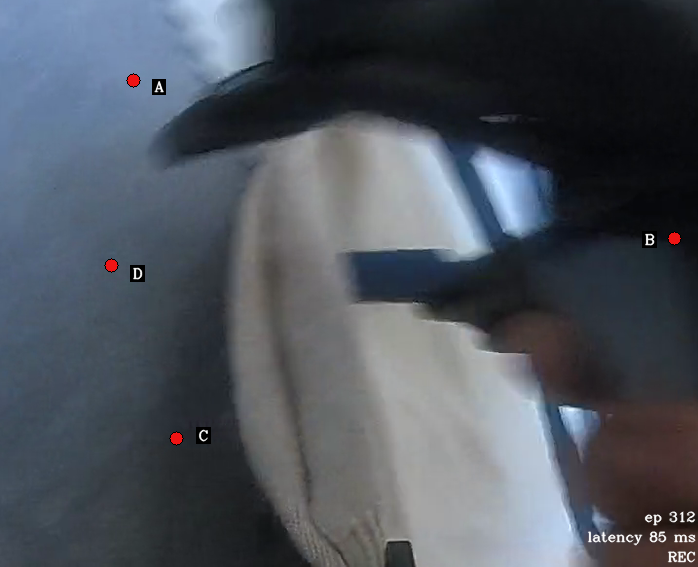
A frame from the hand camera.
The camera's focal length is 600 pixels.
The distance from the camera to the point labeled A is 16.2 centimetres.
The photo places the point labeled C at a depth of 14.5 centimetres.
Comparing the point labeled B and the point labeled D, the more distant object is the point labeled D.
